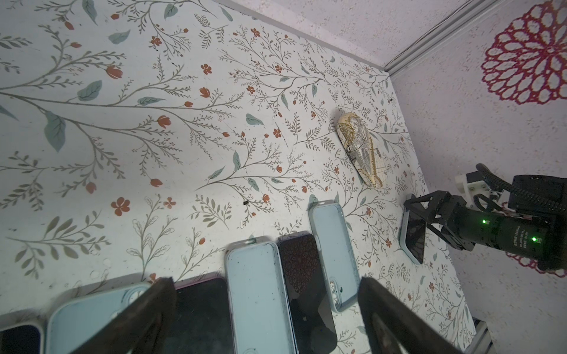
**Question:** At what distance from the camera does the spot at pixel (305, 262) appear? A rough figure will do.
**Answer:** Depth: 28 centimetres.

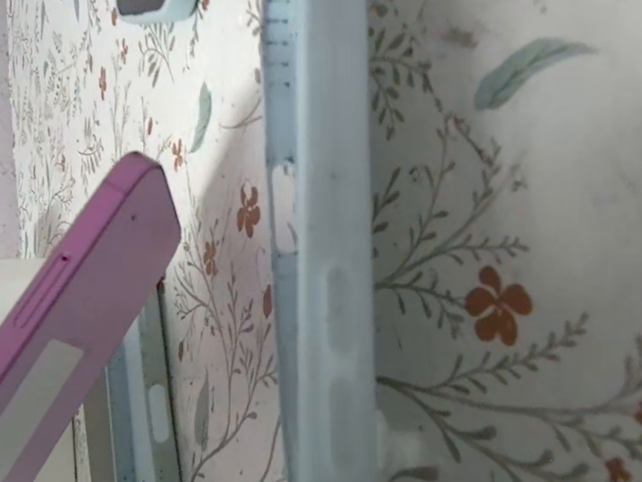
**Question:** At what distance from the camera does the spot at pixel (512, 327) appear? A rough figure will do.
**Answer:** Depth: 11 centimetres.

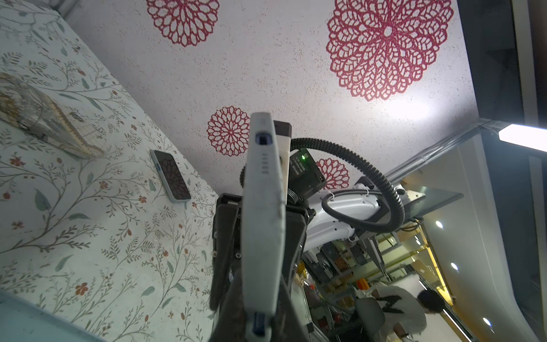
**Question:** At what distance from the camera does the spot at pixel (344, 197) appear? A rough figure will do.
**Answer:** Depth: 39 centimetres.

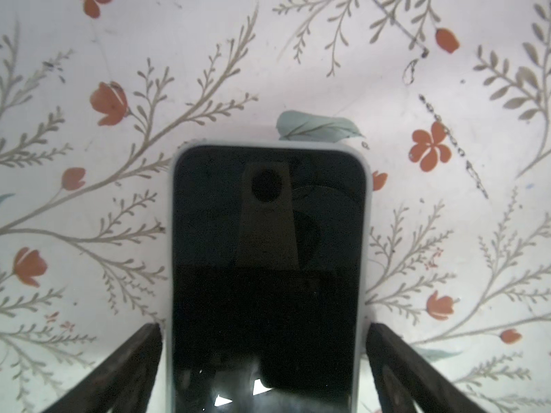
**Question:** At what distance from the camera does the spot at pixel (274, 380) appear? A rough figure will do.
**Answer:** Depth: 9 centimetres.

